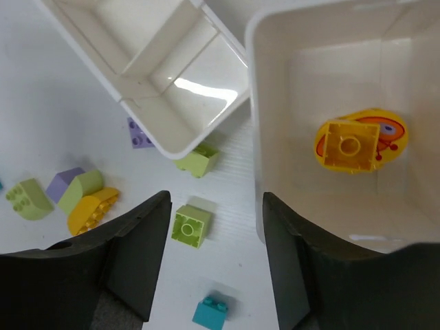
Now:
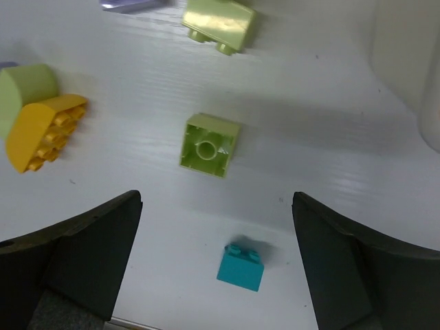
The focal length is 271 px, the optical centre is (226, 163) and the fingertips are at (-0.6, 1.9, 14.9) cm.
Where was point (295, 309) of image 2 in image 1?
out of view
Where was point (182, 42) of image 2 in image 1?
[173, 169]
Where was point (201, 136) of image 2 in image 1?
[184, 221]
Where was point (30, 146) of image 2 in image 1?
[82, 220]
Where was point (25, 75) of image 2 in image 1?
[86, 178]
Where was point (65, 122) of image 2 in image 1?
[105, 206]
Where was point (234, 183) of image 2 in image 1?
[208, 252]
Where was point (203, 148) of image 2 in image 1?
[185, 228]
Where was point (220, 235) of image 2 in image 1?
[200, 289]
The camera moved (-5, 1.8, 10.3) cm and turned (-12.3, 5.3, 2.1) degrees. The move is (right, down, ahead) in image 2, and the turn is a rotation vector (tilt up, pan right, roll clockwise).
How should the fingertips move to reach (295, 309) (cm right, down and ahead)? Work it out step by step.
Same point in image 1: out of view, so can't triangulate
Estimated depth: about 24.4 cm
Right of the camera: about 6.3 cm
Down from the camera: about 13.4 cm
Offset = (right, down, depth) - fingertips = (6.3, 13.4, 24.4) - (-0.6, 1.9, 14.9) = (6.9, 11.5, 9.5) cm
If I closed now, would that point be between the fingertips? no
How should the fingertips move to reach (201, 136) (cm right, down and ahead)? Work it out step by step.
Same point in image 1: (184, 221)
Lens distortion: small
Corrected for the turn = (184, 221) rotated by (12.3, -5.3, -2.1) degrees = (160, 164)
Parallax in x = 160 - 201 = -41 px
Pixels from centre = 160 - 226 = -66 px
Depth = (focal length * move right - pixels from centre * move ahead) / parallax = (271 * (-5) - (-66) * 10.3) / (-41) = (-1355 - (-679.8)) / (-41) = -675.2 / (-41) = 16.5 cm
Right of the camera = (x - centre x) * depth / focal length = (201 - 226) * 16.5 / 271 = -1.5 cm
Down from the camera = (y - centre y) * depth / focal length = (136 - 163) * 16.5 / 271 = -1.6 cm
Offset = (right, down, depth) - fingertips = (-1.5, -1.6, 16.5) - (-0.6, 1.9, 14.9) = (-0.9, -3.5, 1.6) cm
If I closed now, would that point be between the fingertips? no
